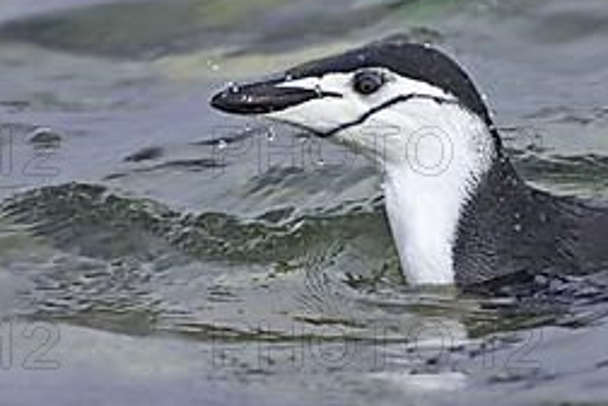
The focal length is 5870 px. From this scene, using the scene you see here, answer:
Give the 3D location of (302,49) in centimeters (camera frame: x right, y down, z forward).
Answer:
(0, -59, 2246)

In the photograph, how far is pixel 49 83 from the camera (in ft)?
72.8

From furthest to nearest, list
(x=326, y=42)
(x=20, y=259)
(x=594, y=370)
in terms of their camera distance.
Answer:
(x=326, y=42) > (x=20, y=259) > (x=594, y=370)

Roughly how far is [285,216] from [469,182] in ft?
8.03

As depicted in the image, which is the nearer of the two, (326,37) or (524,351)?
(524,351)

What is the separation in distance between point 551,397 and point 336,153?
702 centimetres

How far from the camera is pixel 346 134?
16.4m

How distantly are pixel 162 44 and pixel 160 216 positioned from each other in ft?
14.0

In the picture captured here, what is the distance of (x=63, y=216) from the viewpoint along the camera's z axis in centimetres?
1863

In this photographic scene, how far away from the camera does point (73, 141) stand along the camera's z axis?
20.5 m

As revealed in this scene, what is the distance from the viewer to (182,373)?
13.8 m

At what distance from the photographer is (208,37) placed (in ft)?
75.6

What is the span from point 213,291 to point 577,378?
3399 millimetres

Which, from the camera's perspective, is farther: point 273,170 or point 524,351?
point 273,170

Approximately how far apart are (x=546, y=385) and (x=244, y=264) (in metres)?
4.38

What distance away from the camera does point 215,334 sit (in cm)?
1559

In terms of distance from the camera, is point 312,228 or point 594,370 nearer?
point 594,370

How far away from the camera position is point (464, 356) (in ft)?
47.8

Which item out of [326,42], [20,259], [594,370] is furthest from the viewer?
[326,42]

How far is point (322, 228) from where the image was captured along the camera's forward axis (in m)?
18.7

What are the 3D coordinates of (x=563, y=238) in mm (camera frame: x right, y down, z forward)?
(727, 98, 16424)

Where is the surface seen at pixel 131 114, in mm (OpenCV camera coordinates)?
(-627, -320, 21351)

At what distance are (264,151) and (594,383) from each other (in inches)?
272
